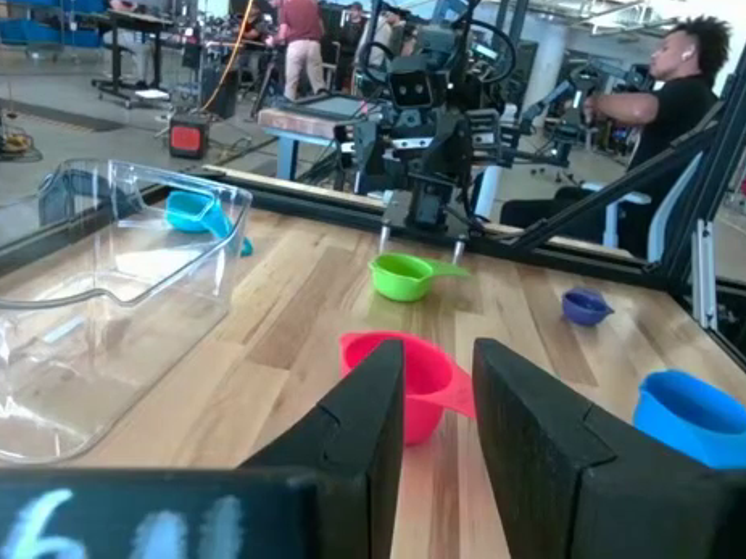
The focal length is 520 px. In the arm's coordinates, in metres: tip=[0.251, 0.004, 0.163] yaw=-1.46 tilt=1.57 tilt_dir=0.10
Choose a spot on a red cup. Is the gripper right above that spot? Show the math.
Red cup: pixel (434, 366)
Going straight down, the gripper lands: below the picture
Offset right in the picture ≈ 0.040 m
Offset up in the picture ≈ 0.232 m
Picture right, in the arm's axes = (cos(yaw), sin(yaw)) = (cos(-1.46), sin(-1.46)) = (0.111, -0.994)
Picture up, in the arm's axes = (-sin(yaw), cos(yaw)) = (0.994, 0.111)
Move = offset right × picture right + offset up × picture up = 0.040 × (0.111, -0.994) + 0.232 × (0.994, 0.111) = (0.235, -0.014) m
Goal = tip + move = (0.251, 0.004) + (0.235, -0.014) = (0.486, -0.010) m
Distance to move = √(0.235² + (-0.014)²) = 0.235 m
Lined up (within 0.02 m)? 0.235 ≥ 0.02, so no
